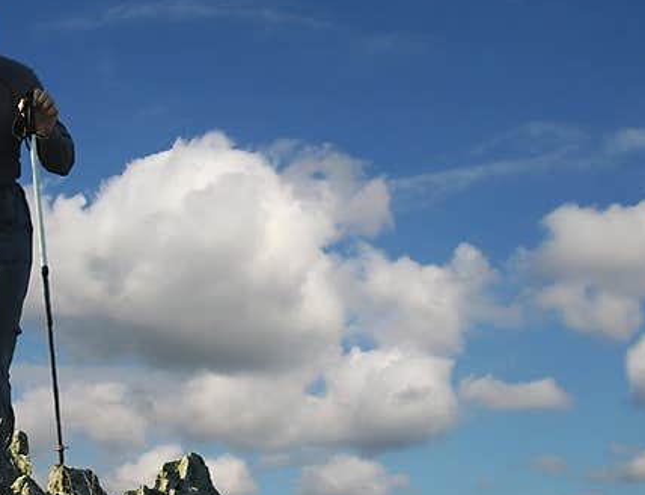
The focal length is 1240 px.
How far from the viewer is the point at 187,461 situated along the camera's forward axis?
37.4ft

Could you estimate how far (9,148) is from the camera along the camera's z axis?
1072cm

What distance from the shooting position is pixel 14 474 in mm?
8088

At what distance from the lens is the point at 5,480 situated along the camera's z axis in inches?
298

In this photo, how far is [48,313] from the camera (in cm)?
1171

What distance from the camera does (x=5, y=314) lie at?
10.4 m

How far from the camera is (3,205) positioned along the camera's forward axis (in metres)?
10.7
